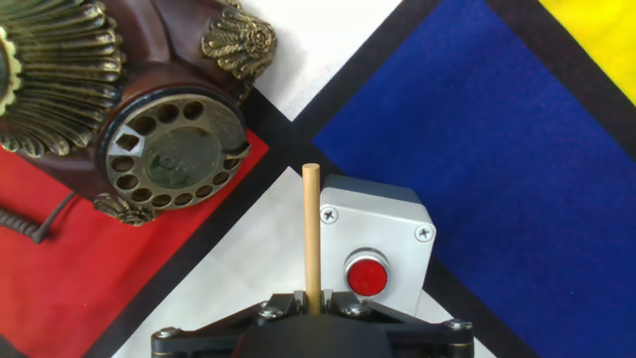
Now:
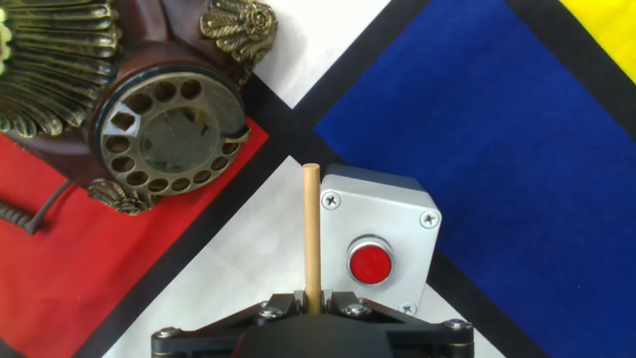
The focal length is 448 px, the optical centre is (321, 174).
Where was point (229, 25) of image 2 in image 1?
[229, 44]
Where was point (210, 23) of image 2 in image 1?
[211, 43]
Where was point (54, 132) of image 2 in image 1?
[61, 153]
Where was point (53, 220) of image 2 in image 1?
[59, 229]
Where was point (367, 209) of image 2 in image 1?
[364, 223]
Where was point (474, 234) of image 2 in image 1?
[469, 242]
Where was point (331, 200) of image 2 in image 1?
[329, 215]
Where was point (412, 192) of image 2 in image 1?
[408, 204]
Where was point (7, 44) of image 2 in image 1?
[17, 75]
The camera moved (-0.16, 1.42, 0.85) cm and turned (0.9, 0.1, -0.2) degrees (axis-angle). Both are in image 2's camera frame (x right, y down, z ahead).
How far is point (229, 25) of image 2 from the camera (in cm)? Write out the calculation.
In image 1: (229, 44)
Lens distortion: small
Without the rotation = (229, 44) rotated by (-0.9, -0.1, 0.2) degrees = (229, 51)
Shift in y = 51 − 25 = 26 px
Pixels from centre = 51 − 174 = -123 px
Depth = (focal length × move down − pixels from centre × move ahead) / shift = (448 × 1.42 − (-123) × 0.85) / 26 = (636.16 − (-104.55)) / 26 = 740.71 / 26 = 28.5 cm
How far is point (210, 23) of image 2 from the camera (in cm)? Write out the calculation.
In image 1: (211, 43)
Lens distortion: small
Without the rotation = (211, 43) rotated by (-0.9, -0.1, 0.2) degrees = (211, 50)
Shift in y = 50 − 23 = 27 px
Pixels from centre = 50 − 174 = -124 px
Depth = (focal length × move down − pixels from centre × move ahead) / shift = (448 × 1.42 − (-124) × 0.85) / 27 = (636.16 − (-105.4)) / 27 = 741.56 / 27 = 27.5 cm
